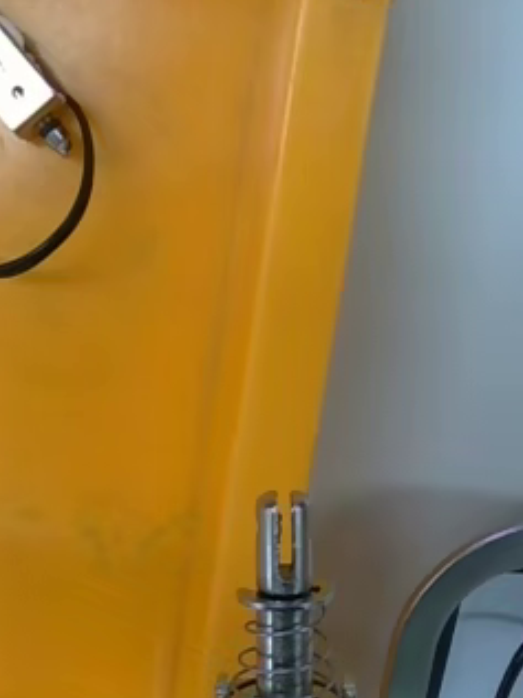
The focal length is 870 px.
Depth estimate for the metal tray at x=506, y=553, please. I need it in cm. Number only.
21.7
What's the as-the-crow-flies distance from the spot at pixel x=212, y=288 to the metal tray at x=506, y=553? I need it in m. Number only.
0.101
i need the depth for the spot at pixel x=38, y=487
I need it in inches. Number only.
9.2
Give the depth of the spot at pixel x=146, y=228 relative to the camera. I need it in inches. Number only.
8.8
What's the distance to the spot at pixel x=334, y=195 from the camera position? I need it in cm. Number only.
15.8
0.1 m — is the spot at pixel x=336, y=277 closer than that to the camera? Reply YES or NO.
NO
